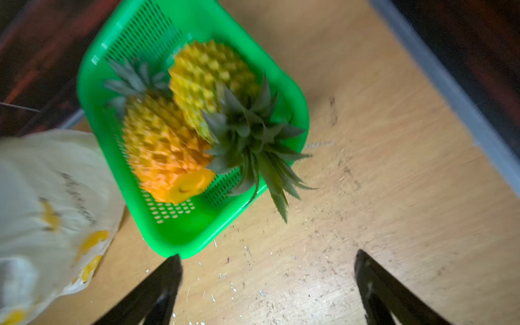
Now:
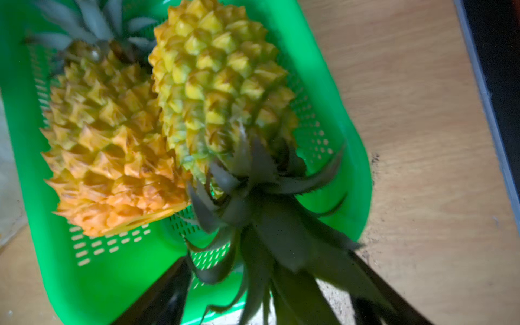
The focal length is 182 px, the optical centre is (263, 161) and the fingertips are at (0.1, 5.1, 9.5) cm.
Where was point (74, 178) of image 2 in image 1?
[147, 160]
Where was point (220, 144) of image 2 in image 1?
[214, 105]
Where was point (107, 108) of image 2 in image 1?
[154, 119]
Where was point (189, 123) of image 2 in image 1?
[197, 103]
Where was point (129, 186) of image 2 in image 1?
[175, 155]
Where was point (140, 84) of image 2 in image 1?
[167, 105]
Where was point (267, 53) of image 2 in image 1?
[231, 57]
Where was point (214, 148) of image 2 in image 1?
[211, 108]
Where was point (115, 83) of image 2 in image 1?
[155, 107]
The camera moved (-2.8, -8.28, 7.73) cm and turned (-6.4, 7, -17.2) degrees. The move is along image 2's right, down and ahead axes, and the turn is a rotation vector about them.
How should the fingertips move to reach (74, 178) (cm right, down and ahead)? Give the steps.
Match in image 1: (147, 160)
Lens distortion: small
With the camera's turn undone = (147, 160) rotated by (6.4, -7, 17.2) degrees = (120, 97)
Disparity in y = 97 - 178 = -81 px
Pixels from centre = 97 - 161 = -64 px
Depth = (focal length · move down - pixels from centre · move ahead) / disparity = (182 · (-8.28) - (-64) · 7.73) / (-81) = (-1506.96 - (-494.72)) / (-81) = -1012.24 / (-81) = 12.5 cm
Right of the camera = (x - centre x) · depth / focal length = (74 - 263) · 12.5 / 182 = -13.0 cm
Down from the camera = (y - centre y) · depth / focal length = (178 - 161) · 12.5 / 182 = 1.2 cm
Offset = (right, down, depth) - fingertips = (-13.0, 1.2, 12.5) - (0.1, 5.1, 9.5) = (-13.1, -3.9, 3.0) cm
Would the fingertips close on that exact spot? no
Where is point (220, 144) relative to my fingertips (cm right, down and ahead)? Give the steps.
Match in image 1: (214, 105)
Lens distortion: small, but non-square pixels can throw off triangulation
Estimated depth ≈ 9.1 cm
Right of the camera = (x - centre x) · depth / focal length = (220 - 263) · 9.1 / 182 = -2.1 cm
Down from the camera = (y - centre y) · depth / focal length = (144 - 161) · 9.1 / 182 = -0.8 cm
Offset = (right, down, depth) - fingertips = (-2.1, -0.8, 9.1) - (0.1, 5.1, 9.5) = (-2.2, -5.9, -0.4) cm
Would the fingertips close on that exact spot? no
